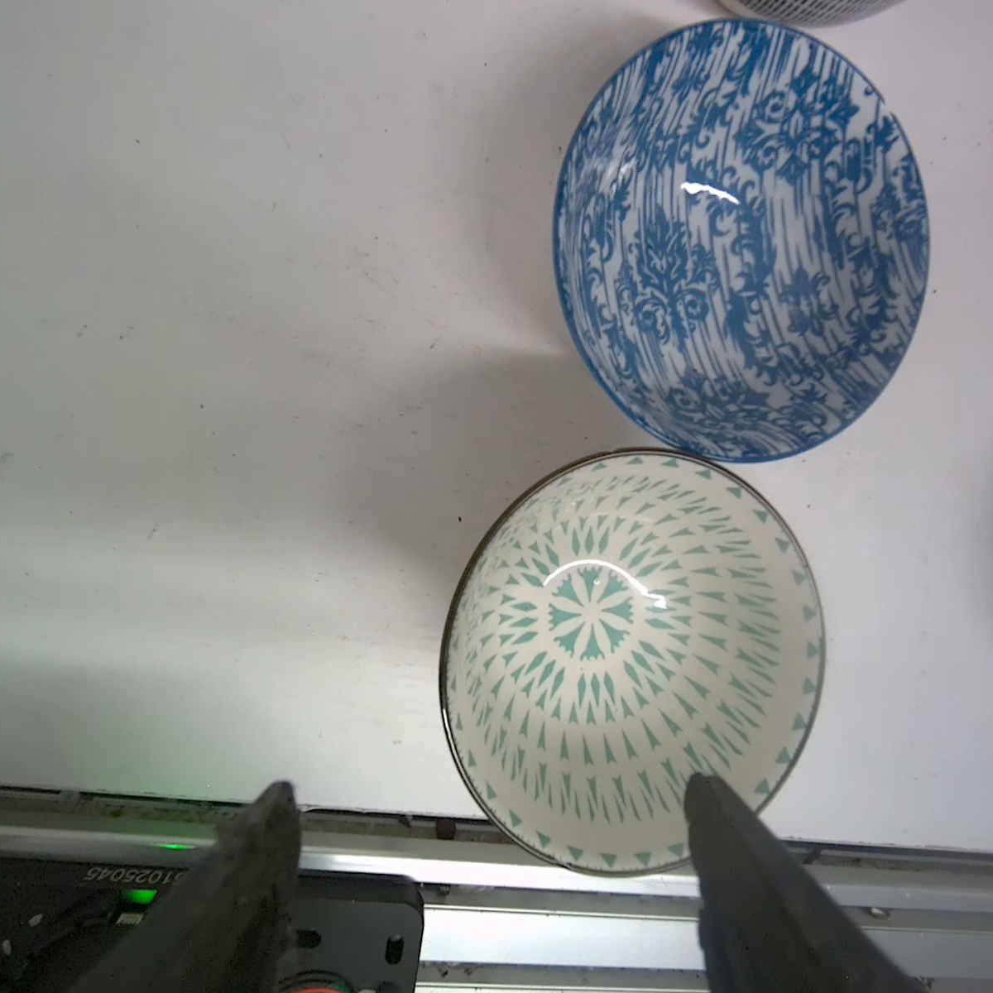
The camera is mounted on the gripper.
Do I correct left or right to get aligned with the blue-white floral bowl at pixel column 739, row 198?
Right.

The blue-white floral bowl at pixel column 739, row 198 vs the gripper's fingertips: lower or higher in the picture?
In the picture, the blue-white floral bowl at pixel column 739, row 198 appears higher than the gripper's fingertips.

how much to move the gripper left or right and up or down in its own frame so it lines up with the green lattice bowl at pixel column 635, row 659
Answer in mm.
The sideways and vertical offset from the gripper's axis to the green lattice bowl at pixel column 635, row 659 is 52 millimetres to the right and 65 millimetres down.

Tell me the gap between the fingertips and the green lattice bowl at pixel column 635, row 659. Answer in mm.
About 133 millimetres from the green lattice bowl at pixel column 635, row 659.

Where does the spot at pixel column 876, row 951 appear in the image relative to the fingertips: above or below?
The spot at pixel column 876, row 951 appears below the fingertips in the image.

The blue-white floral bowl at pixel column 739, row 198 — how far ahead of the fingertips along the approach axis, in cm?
Roughly 16.1 centimetres.

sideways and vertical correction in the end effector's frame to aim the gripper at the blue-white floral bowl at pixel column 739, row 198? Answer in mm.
Aligning the claw with the blue-white floral bowl at pixel column 739, row 198 in the end effector's frame takes 85 millimetres to the right and 85 millimetres up.

